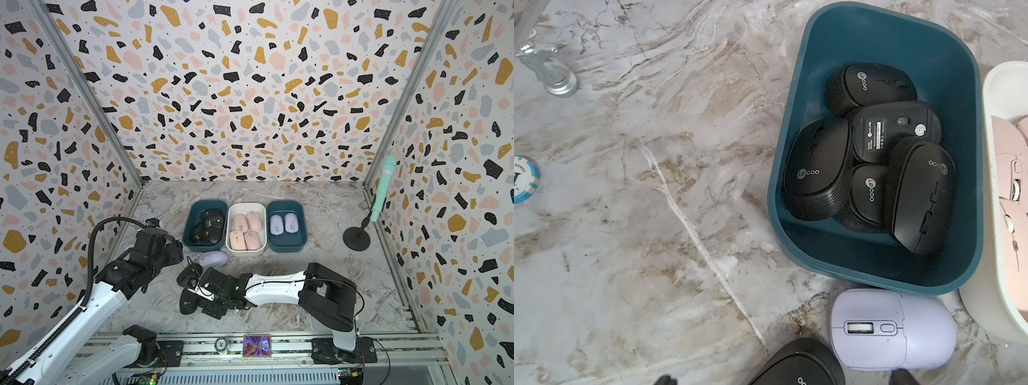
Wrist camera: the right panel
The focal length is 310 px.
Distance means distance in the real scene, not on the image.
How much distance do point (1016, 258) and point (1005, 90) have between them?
16.4 centimetres

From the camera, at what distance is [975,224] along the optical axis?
0.233 metres

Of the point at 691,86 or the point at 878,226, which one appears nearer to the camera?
the point at 878,226

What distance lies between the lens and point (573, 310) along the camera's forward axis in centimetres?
24.7

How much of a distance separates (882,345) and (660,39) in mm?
356

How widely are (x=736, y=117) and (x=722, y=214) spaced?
0.099 m

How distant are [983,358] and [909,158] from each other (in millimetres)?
175

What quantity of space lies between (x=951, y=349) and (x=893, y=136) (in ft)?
0.574

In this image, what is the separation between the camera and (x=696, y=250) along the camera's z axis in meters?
0.273

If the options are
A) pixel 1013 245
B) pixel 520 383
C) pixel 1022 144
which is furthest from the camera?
pixel 1022 144

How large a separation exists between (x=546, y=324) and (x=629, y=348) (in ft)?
0.220

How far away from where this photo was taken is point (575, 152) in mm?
297

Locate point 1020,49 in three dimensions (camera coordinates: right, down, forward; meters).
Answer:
(0.317, -0.169, 0.401)

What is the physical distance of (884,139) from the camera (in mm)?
292

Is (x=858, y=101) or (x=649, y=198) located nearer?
(x=649, y=198)

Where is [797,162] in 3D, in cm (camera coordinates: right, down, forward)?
(2.4, -2.3, 27.6)

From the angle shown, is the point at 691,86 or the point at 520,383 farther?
the point at 691,86

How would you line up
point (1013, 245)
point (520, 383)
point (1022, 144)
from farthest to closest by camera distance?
1. point (1022, 144)
2. point (1013, 245)
3. point (520, 383)

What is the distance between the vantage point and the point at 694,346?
0.802 feet

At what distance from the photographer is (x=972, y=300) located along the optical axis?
25.1 centimetres

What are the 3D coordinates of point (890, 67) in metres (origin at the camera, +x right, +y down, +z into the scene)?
(0.126, -0.123, 0.336)

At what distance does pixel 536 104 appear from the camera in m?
0.312

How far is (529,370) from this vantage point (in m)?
0.230
